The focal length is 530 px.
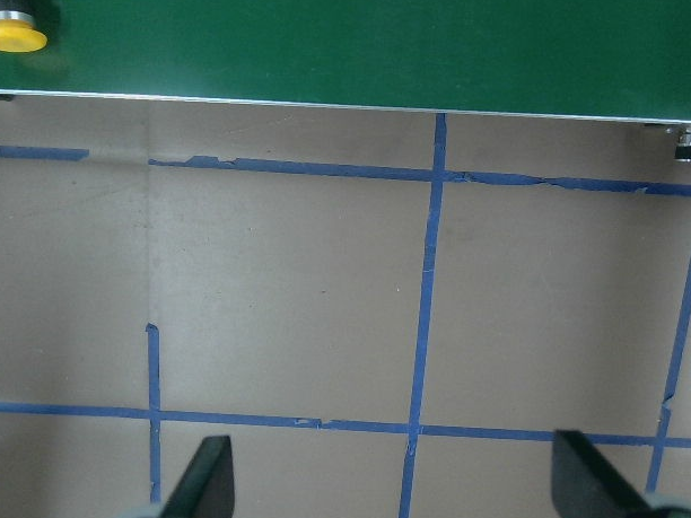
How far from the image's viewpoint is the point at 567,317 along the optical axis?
47.6 centimetres

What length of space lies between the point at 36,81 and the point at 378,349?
0.34 meters

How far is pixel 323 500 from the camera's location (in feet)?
1.69

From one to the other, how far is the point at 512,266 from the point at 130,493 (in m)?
0.42

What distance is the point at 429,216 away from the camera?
45.9cm

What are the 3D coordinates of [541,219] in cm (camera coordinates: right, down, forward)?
(17.2, -3.5, 45.9)

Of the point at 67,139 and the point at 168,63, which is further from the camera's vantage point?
the point at 67,139

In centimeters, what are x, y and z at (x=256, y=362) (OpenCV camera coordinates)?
(-8.2, 9.6, 48.7)

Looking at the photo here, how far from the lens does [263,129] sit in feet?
1.46

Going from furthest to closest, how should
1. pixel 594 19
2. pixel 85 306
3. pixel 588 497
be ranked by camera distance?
1. pixel 85 306
2. pixel 594 19
3. pixel 588 497

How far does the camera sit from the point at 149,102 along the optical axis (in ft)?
1.45

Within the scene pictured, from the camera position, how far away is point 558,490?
14.0cm

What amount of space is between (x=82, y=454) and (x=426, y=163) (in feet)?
1.39

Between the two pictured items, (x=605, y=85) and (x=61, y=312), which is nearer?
(x=605, y=85)

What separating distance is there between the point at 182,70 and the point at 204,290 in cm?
19.3

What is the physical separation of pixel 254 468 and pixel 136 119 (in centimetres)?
33.9

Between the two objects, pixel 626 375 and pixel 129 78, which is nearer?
pixel 129 78

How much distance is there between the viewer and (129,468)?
1.672 feet

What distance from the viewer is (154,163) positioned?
452 mm

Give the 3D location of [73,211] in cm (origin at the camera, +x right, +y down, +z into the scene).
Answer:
(-23.8, -4.2, 46.1)

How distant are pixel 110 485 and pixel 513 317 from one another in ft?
1.37

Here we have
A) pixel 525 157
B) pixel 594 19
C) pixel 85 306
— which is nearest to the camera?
pixel 594 19

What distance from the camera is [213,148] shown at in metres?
0.45
